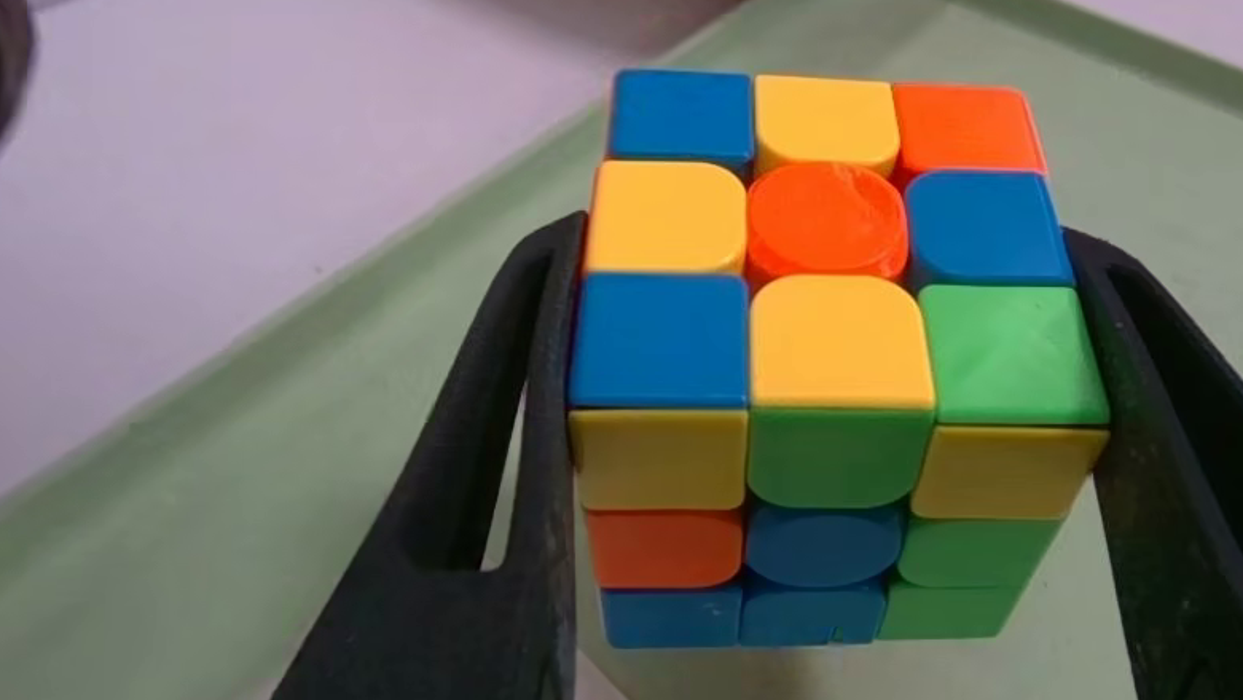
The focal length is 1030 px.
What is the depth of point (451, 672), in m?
0.075
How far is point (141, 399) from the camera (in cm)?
20.6
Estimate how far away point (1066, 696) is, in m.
0.176
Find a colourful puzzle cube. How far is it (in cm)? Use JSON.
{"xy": [843, 404], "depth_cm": 11.0}
